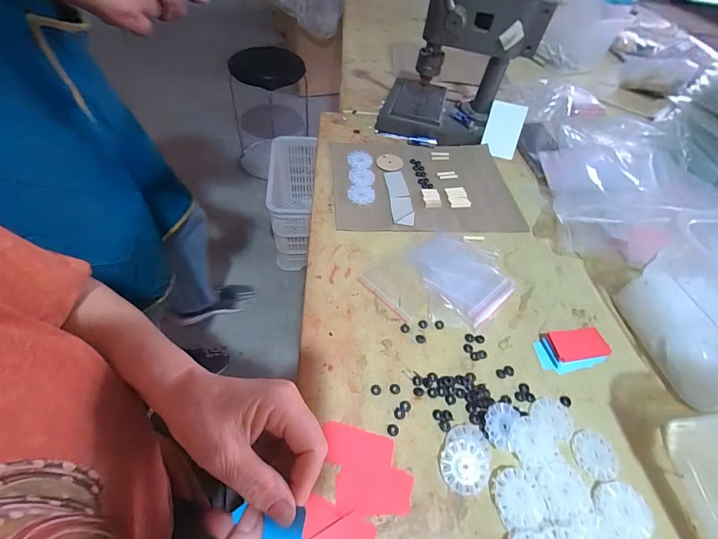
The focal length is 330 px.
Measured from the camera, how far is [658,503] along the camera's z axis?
0.290 meters

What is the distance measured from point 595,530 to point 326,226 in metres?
0.394

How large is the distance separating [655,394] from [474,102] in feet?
1.713

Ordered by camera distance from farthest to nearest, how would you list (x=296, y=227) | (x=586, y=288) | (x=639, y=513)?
(x=296, y=227) → (x=586, y=288) → (x=639, y=513)

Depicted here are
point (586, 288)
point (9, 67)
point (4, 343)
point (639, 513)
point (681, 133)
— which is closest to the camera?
point (4, 343)

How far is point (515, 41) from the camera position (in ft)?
1.683

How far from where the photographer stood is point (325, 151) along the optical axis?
551 mm

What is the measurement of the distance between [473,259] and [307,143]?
107.8cm

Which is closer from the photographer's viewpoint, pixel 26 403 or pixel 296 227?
pixel 26 403

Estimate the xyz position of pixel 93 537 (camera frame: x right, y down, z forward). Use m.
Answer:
(-0.169, 0.171, 0.213)

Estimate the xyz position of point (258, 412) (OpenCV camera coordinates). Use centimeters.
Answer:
(-6.6, 9.5, 22.1)

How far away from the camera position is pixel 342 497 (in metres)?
0.266

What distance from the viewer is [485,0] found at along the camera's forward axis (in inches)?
19.18

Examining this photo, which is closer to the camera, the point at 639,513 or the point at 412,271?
the point at 639,513

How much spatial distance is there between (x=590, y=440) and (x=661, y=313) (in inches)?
6.86

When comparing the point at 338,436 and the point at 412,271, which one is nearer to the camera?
the point at 338,436

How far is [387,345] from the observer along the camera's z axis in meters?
0.352

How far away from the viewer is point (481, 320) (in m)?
0.376

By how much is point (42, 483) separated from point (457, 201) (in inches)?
19.99

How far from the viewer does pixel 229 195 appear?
1.539 m

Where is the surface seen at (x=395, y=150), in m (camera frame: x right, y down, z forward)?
(0.062, -0.205, 0.570)

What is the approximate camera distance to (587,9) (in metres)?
0.902

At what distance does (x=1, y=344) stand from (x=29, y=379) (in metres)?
0.027
